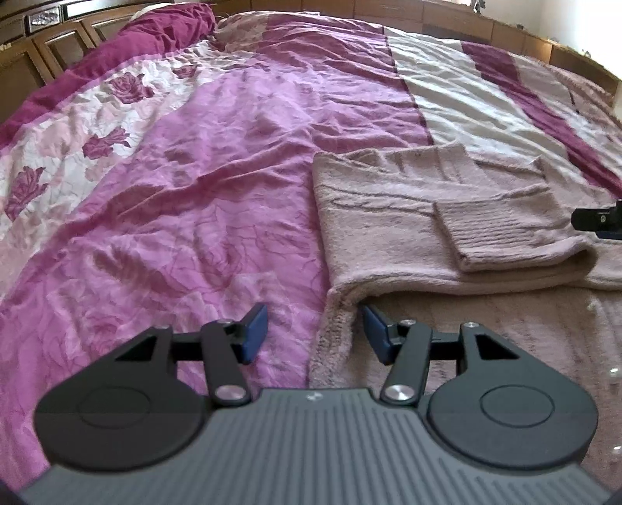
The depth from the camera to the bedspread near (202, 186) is 0.27 m.
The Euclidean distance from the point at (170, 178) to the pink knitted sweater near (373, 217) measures 0.22 m.
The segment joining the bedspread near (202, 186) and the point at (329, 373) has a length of 0.21 m.
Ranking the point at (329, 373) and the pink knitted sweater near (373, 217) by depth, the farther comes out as the pink knitted sweater near (373, 217).
